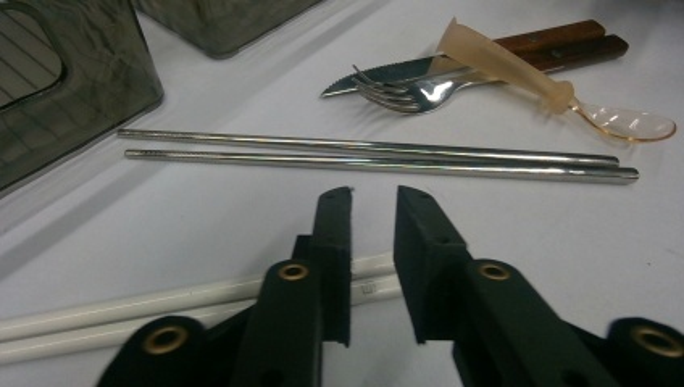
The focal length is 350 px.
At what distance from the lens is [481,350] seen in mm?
62

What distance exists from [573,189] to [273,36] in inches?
7.32

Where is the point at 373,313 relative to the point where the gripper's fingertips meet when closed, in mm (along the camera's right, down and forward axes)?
(2, 36, 14)

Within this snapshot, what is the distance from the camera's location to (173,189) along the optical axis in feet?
0.485

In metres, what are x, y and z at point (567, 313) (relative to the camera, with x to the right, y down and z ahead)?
(0.087, 0.046, 0.134)

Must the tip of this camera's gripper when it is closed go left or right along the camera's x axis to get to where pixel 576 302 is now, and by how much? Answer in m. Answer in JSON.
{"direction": "right", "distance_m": 0.083}

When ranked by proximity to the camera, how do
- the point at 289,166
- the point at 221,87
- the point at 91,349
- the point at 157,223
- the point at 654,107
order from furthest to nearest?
the point at 654,107, the point at 221,87, the point at 289,166, the point at 157,223, the point at 91,349

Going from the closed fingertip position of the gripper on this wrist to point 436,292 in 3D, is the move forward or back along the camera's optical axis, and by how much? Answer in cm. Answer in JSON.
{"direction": "back", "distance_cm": 3.8}

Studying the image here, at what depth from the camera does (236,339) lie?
0.063 metres

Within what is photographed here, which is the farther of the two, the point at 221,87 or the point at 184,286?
the point at 221,87

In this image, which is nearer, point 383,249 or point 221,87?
point 383,249

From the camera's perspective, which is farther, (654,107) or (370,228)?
(654,107)

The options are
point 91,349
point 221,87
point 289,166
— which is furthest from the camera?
point 221,87

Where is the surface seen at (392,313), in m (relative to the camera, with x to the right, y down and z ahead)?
(0.019, 0.044, 0.128)

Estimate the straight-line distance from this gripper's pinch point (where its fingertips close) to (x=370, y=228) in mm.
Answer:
34

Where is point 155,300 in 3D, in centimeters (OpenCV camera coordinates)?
(-6.6, 3.8, 12.2)

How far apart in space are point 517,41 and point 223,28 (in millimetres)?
175

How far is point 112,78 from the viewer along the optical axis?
144mm

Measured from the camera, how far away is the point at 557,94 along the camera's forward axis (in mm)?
187

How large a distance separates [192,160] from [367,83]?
98 millimetres

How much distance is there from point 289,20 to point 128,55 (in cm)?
10.6

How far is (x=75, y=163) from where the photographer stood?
0.149 m

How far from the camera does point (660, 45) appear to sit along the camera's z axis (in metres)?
0.249

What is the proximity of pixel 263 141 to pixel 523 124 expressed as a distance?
0.139m

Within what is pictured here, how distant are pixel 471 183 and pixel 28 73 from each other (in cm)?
22.2

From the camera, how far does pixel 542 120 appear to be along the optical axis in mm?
194

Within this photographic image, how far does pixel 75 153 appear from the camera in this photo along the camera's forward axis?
0.151 meters
